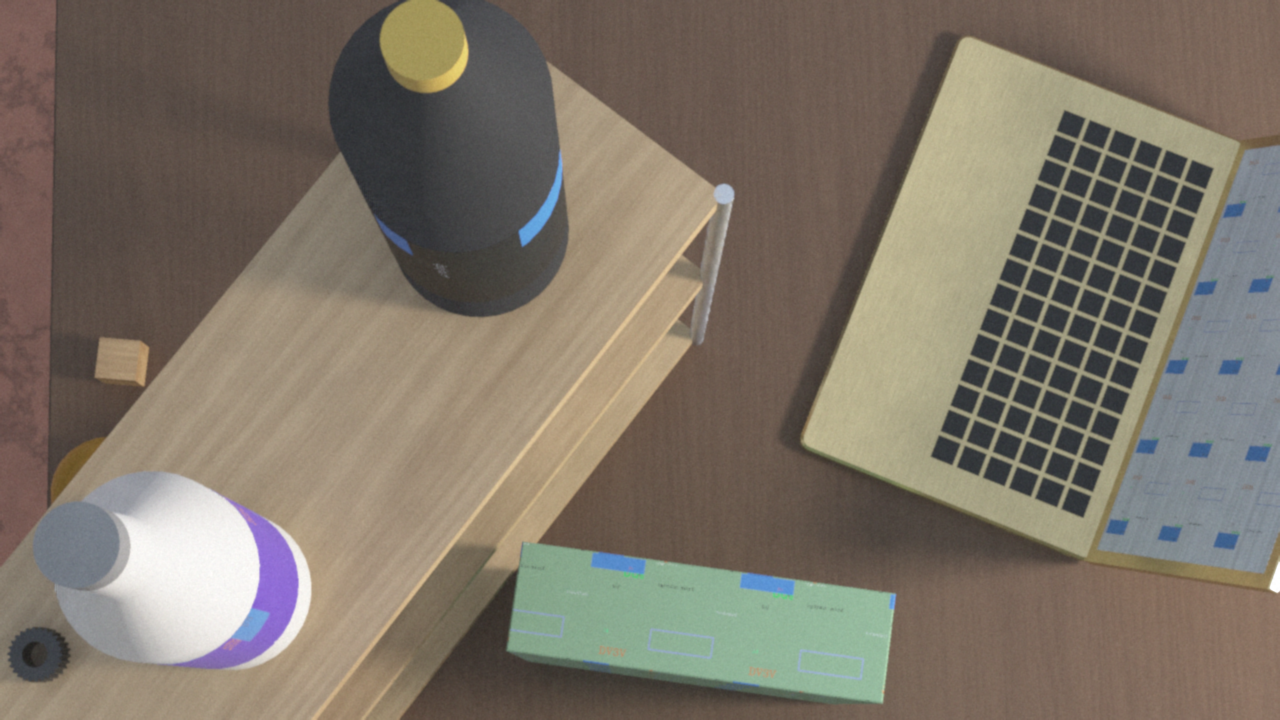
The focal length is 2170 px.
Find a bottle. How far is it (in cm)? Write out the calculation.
Pixel: (174, 574)
Endpoints: (162, 664), (181, 476)
Size in the image = √((181 − 162)² + (664 − 476)²) = 189 px
Physical size ≈ 7.4 cm
Distance = focal length × physical size ÷ size in the image = 2170 × 7.4 ÷ 189 = 85.0 cm
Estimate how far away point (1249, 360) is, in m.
1.396
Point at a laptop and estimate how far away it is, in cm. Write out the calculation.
Pixel: (1073, 327)
Endpoints: (1030, 540), (1167, 112)
Size in the image = √((1167 − 1030)² + (540 − 112)²) = 449 px
Physical size ≈ 31.7 cm
Distance = focal length × physical size ÷ size in the image = 2170 × 31.7 ÷ 449 = 153.2 cm
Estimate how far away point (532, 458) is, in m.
1.262
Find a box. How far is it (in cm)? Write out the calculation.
Pixel: (700, 625)
Endpoints: (514, 599), (888, 652)
Size in the image = √((888 − 514)² + (652 − 599)²) = 378 px
Physical size ≈ 20.7 cm
Distance = focal length × physical size ÷ size in the image = 2170 × 20.7 ÷ 378 = 118.8 cm
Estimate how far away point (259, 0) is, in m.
1.536
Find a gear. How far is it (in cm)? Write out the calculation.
Pixel: (25, 651)
Endpoints: (39, 627), (39, 682)
Size in the image = 682 − 627 = 55 px
Physical size ≈ 2.6 cm
Distance = focal length × physical size ÷ size in the image = 2170 × 2.6 ÷ 55 = 102.6 cm
